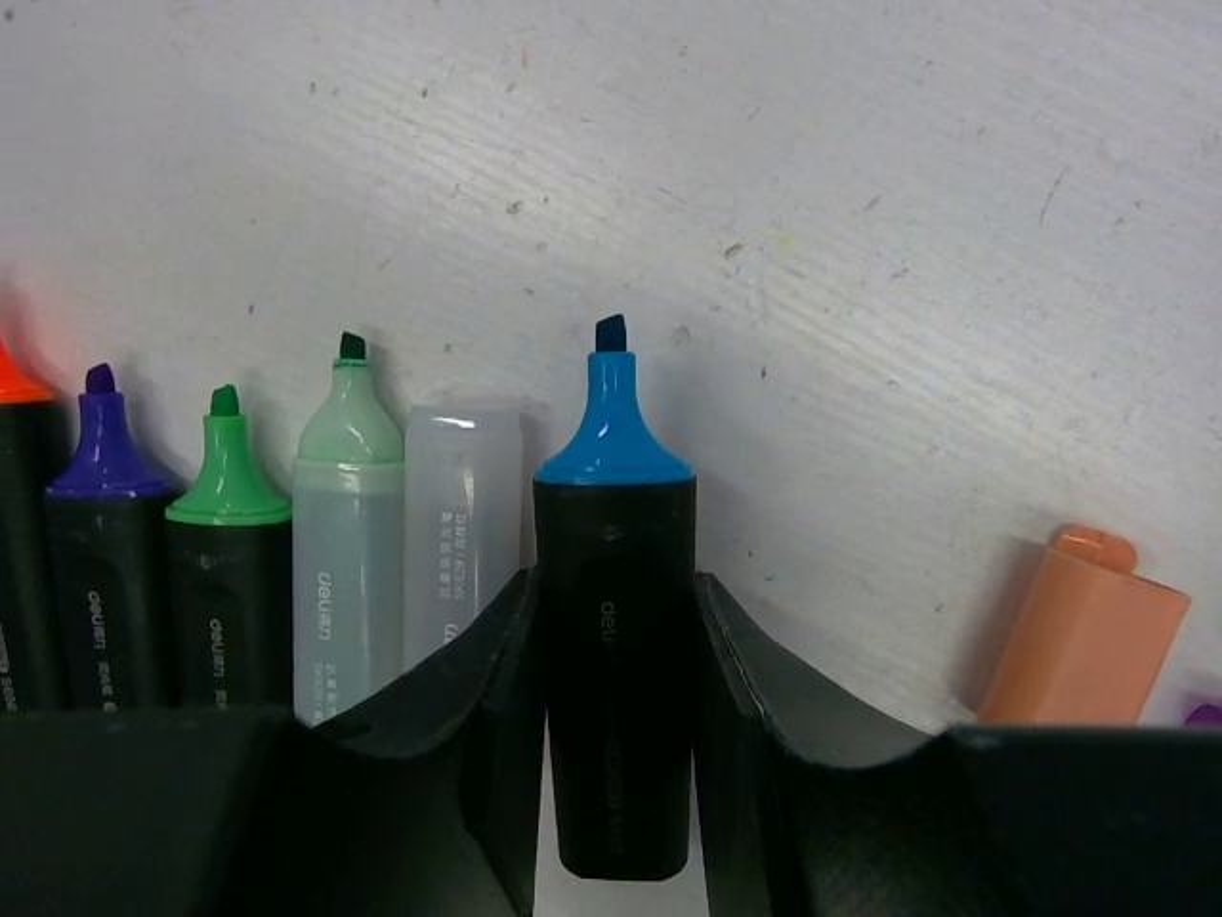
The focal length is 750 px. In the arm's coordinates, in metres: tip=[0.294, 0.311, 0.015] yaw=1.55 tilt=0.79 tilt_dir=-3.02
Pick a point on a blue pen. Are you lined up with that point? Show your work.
Blue pen: at (611, 574)
Spot straight below the gripper: (619, 560)
Offset right in the picture: about 0.003 m
Offset up in the picture: about 0.003 m
Picture right, in the arm's axes = (cos(yaw), sin(yaw)) = (cos(1.55), sin(1.55)) = (0.021, 1.000)
Picture up, in the arm's axes = (-sin(yaw), cos(yaw)) = (-1.000, 0.021)
Move = offset right * picture right + offset up * picture up = 0.003 * (0.021, 1.000) + 0.003 * (-1.000, 0.021) = (-0.003, 0.003) m
Goal = tip + move = (0.294, 0.311) + (-0.003, 0.003) = (0.291, 0.314) m
Distance to move = sqrt((-0.003)^2 + 0.003^2) = 0.004 m
Lined up (within 0.02 m)? 0.004 < 0.02, so yes
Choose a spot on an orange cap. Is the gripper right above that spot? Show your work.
Orange cap: at (1083, 627)
Spot straight below the gripper: (619, 560)
Offset right in the picture: about 0.082 m
Offset up in the picture: about -0.007 m
Picture right, in the arm's axes = (cos(yaw), sin(yaw)) = (cos(1.55), sin(1.55)) = (0.021, 1.000)
Picture up, in the arm's axes = (-sin(yaw), cos(yaw)) = (-1.000, 0.021)
Move = offset right * picture right + offset up * picture up = 0.082 * (0.021, 1.000) + (-0.007) * (-1.000, 0.021) = (0.009, 0.082) m
Goal = tip + move = (0.294, 0.311) + (0.009, 0.082) = (0.303, 0.393) m
Distance to move = sqrt(0.009^2 + 0.082^2) = 0.082 m
Lined up (within 0.02 m)? 0.082 >= 0.02, so no
